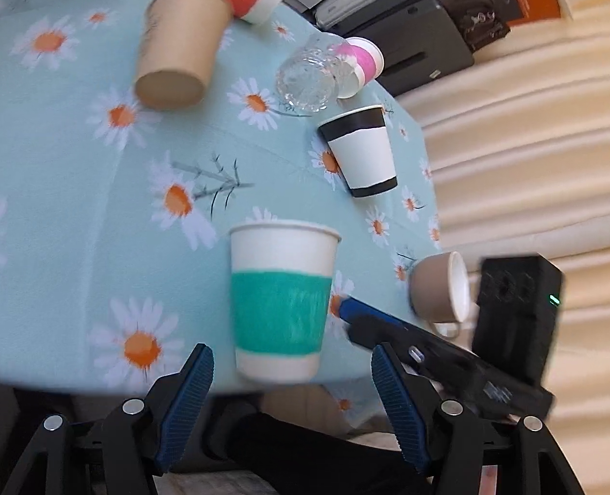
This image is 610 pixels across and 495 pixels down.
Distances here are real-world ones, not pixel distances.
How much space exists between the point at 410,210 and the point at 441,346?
35.8 cm

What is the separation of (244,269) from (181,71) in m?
0.13

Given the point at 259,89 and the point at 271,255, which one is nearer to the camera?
the point at 271,255

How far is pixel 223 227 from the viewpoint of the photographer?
0.21m

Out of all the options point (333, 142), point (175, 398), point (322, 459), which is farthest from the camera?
point (322, 459)

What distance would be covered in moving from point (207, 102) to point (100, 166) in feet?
0.36

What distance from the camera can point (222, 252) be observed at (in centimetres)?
20.4

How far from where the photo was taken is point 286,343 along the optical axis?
6.51 inches

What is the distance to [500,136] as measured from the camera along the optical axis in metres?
0.90

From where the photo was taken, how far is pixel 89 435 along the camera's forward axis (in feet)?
0.18

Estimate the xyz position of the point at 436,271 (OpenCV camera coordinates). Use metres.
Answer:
(0.172, 0.029, 0.363)

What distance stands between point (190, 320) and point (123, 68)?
7.75 inches

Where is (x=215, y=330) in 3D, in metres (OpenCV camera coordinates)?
(-0.060, 0.055, 0.187)

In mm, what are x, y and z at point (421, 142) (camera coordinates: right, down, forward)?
(258, -236, 598)

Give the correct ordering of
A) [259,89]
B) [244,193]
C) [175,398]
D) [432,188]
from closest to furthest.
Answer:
[175,398], [244,193], [259,89], [432,188]

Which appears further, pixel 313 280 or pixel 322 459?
pixel 322 459

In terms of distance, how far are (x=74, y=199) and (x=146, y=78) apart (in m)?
0.09

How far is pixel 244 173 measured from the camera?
232mm

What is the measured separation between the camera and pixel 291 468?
1.205 feet

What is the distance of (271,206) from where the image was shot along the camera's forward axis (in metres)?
0.25

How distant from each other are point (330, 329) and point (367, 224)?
0.14 m

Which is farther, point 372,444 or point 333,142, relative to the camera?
point 372,444

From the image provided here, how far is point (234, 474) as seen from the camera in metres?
0.40
